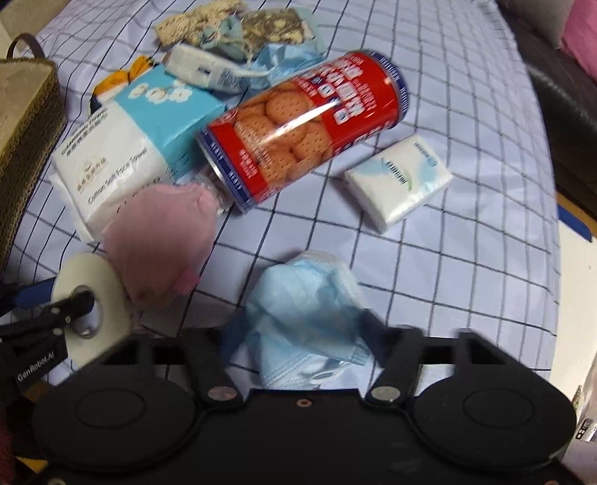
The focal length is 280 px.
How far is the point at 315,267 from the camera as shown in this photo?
0.172 meters

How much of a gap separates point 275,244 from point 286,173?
0.183 feet

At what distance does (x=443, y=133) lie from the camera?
0.753 ft

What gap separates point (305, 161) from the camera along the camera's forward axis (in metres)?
0.180

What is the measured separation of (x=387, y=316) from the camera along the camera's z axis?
0.625 feet

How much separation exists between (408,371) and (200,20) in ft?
1.168

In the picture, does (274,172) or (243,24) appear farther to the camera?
(243,24)

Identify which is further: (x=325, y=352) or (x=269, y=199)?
(x=269, y=199)

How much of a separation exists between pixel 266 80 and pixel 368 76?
83 millimetres

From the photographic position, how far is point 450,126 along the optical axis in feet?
0.760

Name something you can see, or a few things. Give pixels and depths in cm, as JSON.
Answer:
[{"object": "red biscuit can", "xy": [306, 130], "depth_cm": 16.7}, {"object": "crumpled blue face mask", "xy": [306, 305], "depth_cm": 16.2}, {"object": "small tissue pack", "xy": [398, 182], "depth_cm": 19.1}, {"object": "pink face mask", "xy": [161, 239], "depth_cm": 15.2}]

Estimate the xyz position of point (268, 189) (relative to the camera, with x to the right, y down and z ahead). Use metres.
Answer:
(-0.025, -0.038, 0.182)

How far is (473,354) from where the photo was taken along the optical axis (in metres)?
0.074

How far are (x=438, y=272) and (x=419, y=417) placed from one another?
174 mm

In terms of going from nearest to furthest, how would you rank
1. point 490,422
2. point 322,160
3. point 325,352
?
point 490,422
point 325,352
point 322,160

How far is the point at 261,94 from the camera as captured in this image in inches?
6.69

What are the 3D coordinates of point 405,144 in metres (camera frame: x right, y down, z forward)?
(0.077, -0.079, 0.198)

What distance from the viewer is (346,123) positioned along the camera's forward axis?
6.87 inches
